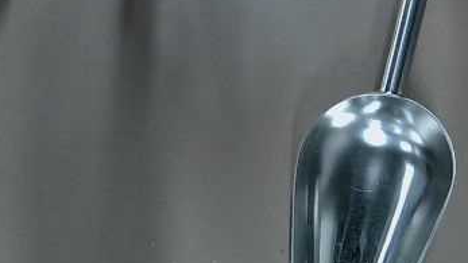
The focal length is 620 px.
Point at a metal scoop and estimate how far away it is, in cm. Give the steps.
Position in the image: (374, 170)
Edges: (329, 110), (453, 160)
Span in the image = sqrt((453 - 329)**2 + (160 - 110)**2) = 134 px
Actual span ~ 8.2 cm
Depth = focal length * actual span / span in the image = 620 * 8.2 / 134 = 37.9 cm
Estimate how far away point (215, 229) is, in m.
0.420
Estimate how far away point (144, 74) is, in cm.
42.9
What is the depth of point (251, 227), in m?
0.421
